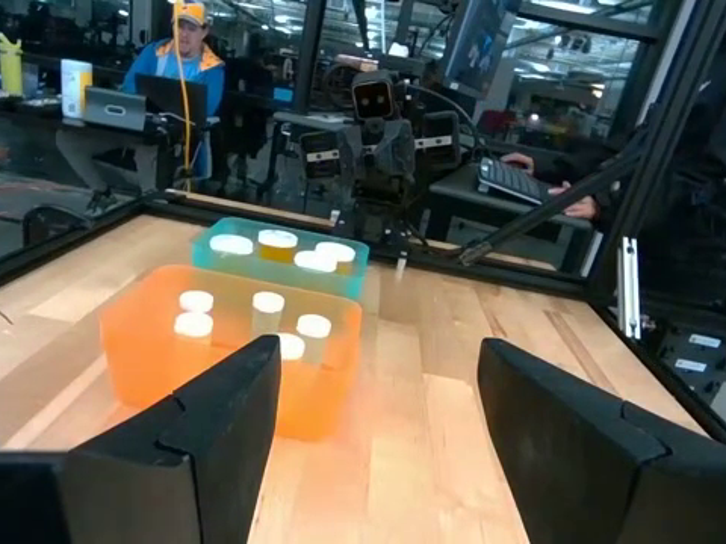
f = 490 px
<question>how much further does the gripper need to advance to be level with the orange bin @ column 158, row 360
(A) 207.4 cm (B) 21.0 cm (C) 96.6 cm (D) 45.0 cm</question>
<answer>(B)</answer>
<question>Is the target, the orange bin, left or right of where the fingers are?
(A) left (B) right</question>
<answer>(A)</answer>
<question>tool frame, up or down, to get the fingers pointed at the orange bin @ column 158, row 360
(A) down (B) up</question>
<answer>(A)</answer>
